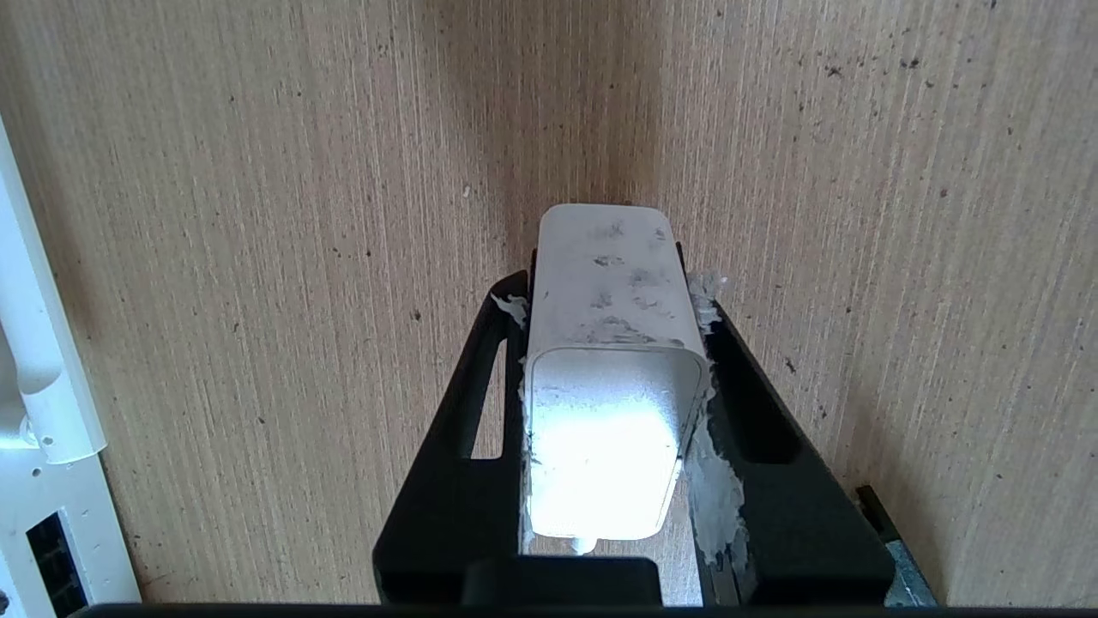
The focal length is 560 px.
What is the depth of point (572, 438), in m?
0.10
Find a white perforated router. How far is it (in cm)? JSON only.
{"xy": [615, 354], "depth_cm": 9.0}
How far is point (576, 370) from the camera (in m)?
0.09
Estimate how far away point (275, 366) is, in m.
0.17
